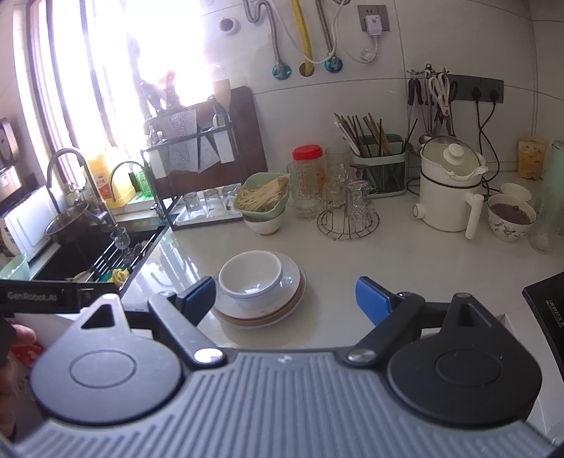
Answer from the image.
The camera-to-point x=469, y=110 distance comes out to 67 centimetres.
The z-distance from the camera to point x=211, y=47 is 65 centimetres.
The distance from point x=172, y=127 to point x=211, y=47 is 29 centimetres.
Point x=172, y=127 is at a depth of 64 centimetres.
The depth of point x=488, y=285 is 40 centimetres.
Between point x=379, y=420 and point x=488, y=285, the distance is 55 centimetres.
